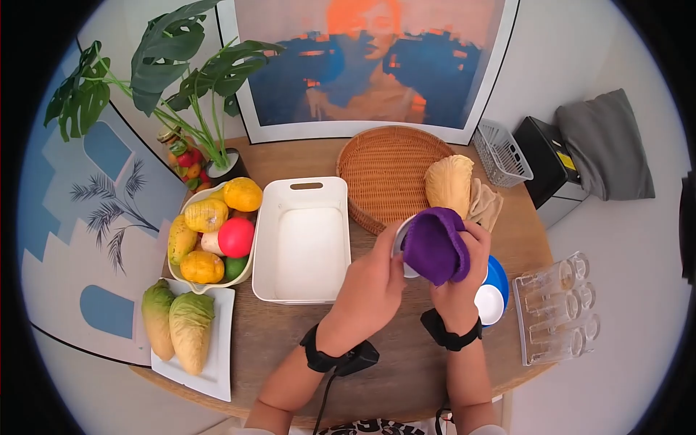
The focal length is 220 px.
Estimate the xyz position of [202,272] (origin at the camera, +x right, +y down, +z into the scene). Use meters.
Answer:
(-0.277, 0.080, 0.324)

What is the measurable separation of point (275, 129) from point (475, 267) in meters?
0.650

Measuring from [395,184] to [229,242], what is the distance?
1.295ft

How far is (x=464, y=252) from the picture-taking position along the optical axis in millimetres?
209

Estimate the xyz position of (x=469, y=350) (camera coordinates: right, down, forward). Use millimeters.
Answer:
(166, 181, 261)

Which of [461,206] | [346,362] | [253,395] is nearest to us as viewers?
[346,362]

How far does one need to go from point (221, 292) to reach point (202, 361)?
154 millimetres

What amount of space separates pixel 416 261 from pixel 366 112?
18.93 inches

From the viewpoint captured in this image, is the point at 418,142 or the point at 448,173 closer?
the point at 448,173

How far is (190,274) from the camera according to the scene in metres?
0.313

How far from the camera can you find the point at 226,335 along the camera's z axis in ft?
1.133

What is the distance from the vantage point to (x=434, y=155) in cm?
58.8

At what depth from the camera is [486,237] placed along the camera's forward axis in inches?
9.26

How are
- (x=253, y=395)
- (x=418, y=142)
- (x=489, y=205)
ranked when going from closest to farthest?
(x=253, y=395) → (x=489, y=205) → (x=418, y=142)

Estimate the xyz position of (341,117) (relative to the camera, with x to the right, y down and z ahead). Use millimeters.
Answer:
(-42, -302, 556)

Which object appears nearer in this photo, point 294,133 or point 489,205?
point 489,205

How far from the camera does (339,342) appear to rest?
0.232 metres

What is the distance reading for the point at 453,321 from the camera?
26.2cm

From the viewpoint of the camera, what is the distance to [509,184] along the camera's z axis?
567mm

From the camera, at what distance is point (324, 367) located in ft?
0.774

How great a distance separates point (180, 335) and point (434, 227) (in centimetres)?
44.0

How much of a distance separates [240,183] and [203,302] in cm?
24.0

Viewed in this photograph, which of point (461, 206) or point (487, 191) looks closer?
point (461, 206)
